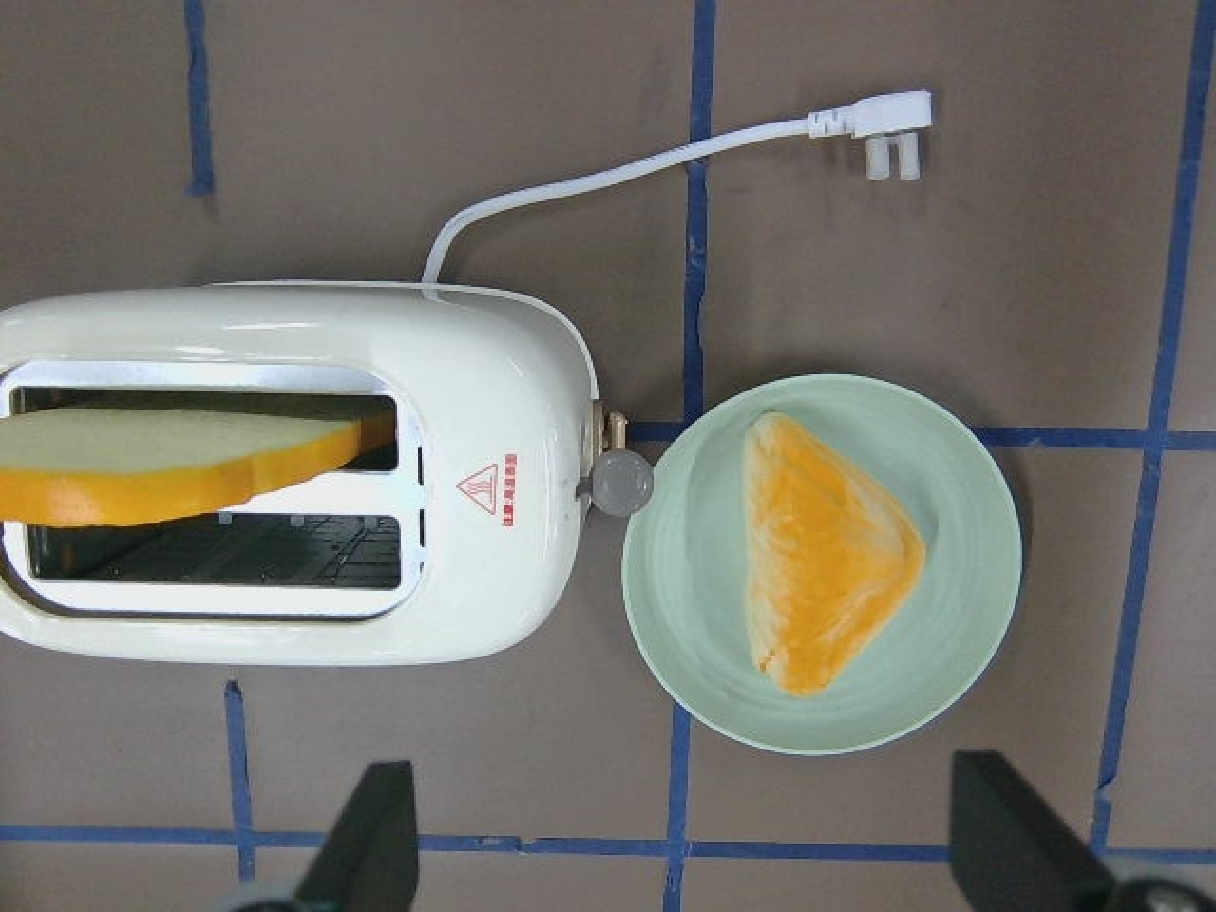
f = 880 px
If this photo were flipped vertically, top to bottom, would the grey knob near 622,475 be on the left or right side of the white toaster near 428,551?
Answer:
right
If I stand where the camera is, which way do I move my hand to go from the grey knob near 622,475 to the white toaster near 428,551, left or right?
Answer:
left
